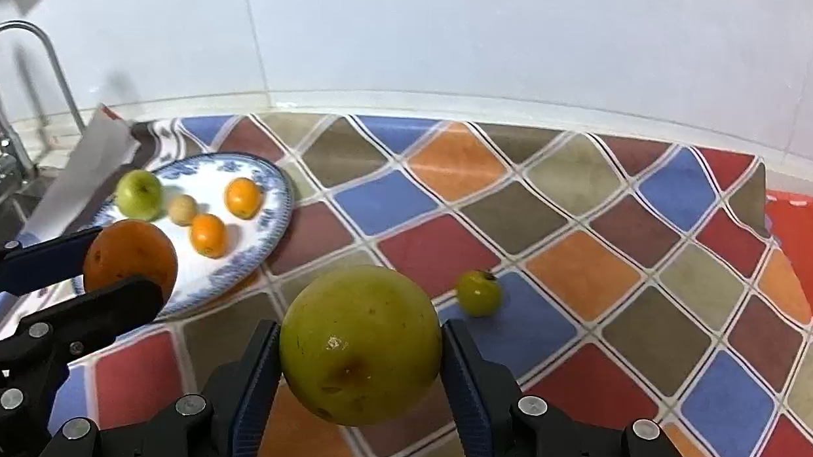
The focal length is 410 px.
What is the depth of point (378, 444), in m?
0.186
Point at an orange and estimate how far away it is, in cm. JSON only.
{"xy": [126, 249], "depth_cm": 12.9}
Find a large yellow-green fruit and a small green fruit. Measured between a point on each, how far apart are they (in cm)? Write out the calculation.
Large yellow-green fruit: at (359, 346), depth ≈ 9.5 cm
Small green fruit: at (479, 293), depth ≈ 22.8 cm
Gap in the image plane ≈ 7.2 cm
Depth gap = 22.8 − 9.5 = 13.3 cm
Straight-line distance = √(gap in the image plane² + depth gap²) = √(7.2² + 13.3²) = 15.1 cm
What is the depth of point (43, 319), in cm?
9.2
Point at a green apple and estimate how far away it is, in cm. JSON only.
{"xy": [137, 192], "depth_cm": 33.1}
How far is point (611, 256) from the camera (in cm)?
26.0
